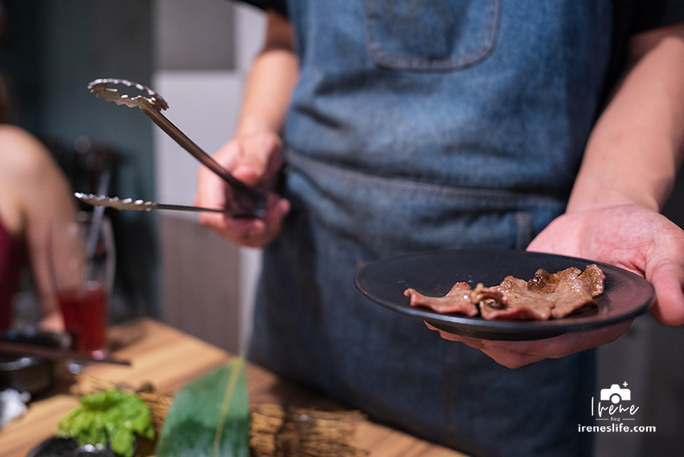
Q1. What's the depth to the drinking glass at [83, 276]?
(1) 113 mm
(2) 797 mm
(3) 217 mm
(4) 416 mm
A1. 2

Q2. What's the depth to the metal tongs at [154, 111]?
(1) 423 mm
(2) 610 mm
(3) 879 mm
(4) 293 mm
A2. 1

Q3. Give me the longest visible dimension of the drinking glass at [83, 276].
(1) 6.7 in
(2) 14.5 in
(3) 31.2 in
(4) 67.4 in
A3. 1

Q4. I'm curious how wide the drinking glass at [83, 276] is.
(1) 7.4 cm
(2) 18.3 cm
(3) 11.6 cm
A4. 1

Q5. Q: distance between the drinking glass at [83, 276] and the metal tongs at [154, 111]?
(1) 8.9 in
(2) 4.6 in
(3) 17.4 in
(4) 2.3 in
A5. 3

